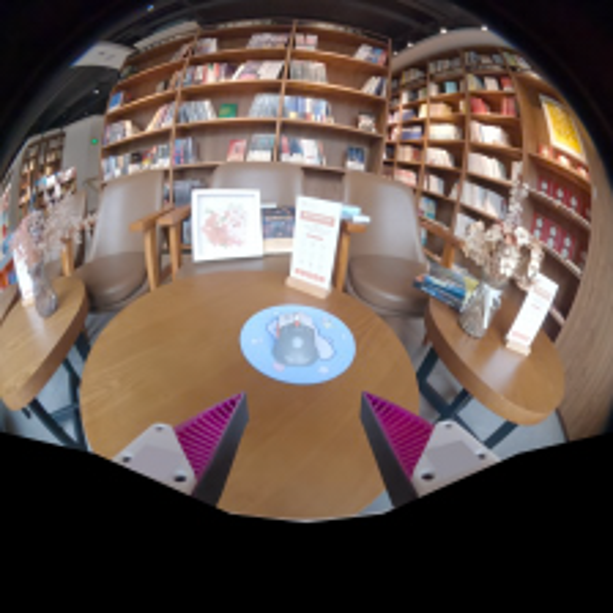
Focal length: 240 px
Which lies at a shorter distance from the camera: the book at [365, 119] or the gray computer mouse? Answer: gray computer mouse
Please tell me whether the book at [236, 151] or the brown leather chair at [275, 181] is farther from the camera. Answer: book
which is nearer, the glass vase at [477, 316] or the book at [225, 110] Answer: glass vase
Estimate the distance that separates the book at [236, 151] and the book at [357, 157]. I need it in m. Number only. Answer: 1.039
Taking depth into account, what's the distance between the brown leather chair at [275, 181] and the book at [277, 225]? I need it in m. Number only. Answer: 0.229
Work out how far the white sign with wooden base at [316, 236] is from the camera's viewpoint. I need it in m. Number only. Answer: 0.498
